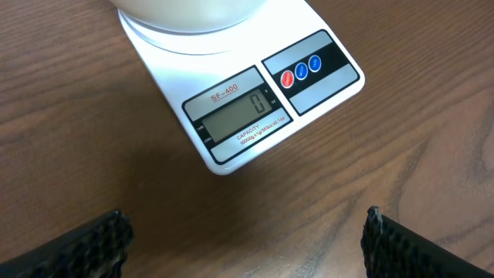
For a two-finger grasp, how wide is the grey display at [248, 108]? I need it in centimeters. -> 2.0 centimeters
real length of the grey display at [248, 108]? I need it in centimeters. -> 5.1 centimeters
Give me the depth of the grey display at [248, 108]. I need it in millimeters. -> 192 millimeters
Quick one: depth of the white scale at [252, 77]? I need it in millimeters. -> 199 millimeters
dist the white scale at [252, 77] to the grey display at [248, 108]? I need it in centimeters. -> 2.6 centimeters
